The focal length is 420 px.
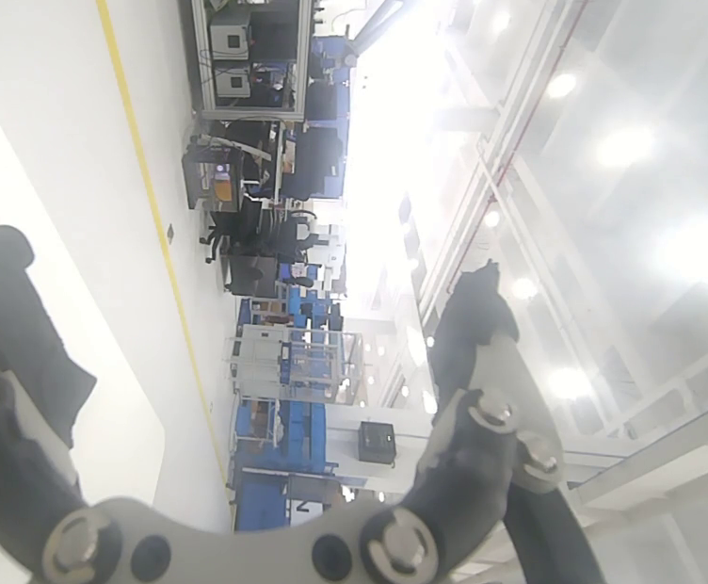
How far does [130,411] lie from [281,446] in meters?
5.406

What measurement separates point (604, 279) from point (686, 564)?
9.734 ft

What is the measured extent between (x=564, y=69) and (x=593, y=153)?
4.397 feet

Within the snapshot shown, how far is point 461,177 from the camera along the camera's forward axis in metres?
7.609

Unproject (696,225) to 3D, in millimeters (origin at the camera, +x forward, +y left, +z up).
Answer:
(5126, -3240, 718)

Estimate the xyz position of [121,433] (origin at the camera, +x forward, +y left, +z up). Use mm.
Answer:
(623, 375, -227)

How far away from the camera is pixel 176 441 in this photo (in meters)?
3.095

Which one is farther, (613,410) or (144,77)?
(613,410)

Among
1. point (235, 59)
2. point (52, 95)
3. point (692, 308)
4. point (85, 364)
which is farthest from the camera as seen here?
point (692, 308)

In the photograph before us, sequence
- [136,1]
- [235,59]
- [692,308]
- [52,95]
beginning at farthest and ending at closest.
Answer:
[692,308] > [235,59] > [136,1] > [52,95]

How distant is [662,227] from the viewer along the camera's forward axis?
5.408m

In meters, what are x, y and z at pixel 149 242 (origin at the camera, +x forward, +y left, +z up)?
(2.258, 1.223, 0.295)

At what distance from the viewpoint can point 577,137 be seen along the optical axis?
246.70 inches

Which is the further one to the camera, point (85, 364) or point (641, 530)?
point (641, 530)

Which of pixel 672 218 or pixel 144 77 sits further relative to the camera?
pixel 672 218

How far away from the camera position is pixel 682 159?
5195 millimetres

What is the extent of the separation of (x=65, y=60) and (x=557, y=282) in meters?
6.307

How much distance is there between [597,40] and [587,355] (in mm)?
3935

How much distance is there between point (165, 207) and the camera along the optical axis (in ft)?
8.009

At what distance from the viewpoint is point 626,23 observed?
18.456ft

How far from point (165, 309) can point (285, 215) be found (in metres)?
1.743

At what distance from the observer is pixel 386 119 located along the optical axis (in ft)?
21.780

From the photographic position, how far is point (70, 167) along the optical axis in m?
1.414
